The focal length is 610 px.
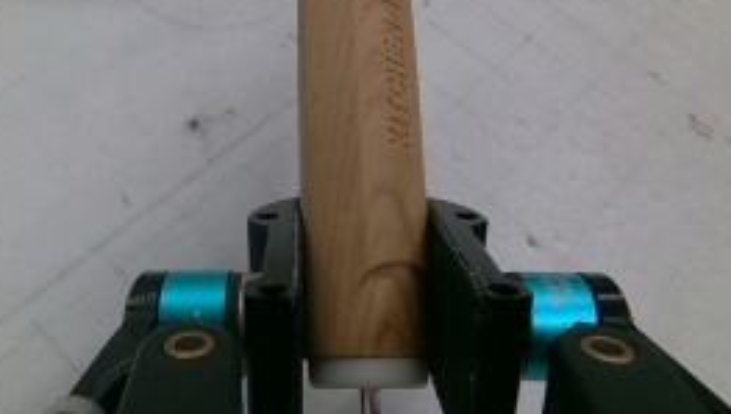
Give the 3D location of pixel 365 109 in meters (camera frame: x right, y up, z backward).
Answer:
(0.000, 0.015, -0.094)

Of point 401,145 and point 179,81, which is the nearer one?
point 401,145

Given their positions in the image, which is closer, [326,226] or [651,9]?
[326,226]

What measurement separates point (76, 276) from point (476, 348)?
9.1cm

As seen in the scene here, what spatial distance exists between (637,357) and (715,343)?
3.97 inches

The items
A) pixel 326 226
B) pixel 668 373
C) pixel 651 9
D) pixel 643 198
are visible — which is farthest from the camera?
pixel 651 9

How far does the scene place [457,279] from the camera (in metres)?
0.081

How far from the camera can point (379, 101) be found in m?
0.095

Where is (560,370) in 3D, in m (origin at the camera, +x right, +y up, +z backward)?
(0.022, -0.019, -0.070)

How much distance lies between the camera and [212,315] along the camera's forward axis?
0.078 m

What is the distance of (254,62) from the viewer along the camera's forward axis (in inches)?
6.56

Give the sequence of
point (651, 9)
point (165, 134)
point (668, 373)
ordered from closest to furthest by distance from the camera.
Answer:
1. point (668, 373)
2. point (165, 134)
3. point (651, 9)

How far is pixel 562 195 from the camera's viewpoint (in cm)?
16.6

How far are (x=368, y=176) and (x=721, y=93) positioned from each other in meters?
0.161

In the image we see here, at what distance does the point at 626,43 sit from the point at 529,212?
0.266 ft

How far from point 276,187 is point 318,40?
0.055 meters

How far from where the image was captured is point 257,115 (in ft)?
0.517

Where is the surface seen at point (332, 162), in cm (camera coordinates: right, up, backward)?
(-0.5, 0.7, -9.2)

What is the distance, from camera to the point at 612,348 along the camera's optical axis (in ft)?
0.236

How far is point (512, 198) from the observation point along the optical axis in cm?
16.2

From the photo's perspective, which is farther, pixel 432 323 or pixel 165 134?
pixel 165 134

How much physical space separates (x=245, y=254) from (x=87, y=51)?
7.3cm

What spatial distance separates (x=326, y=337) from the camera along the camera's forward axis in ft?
0.280
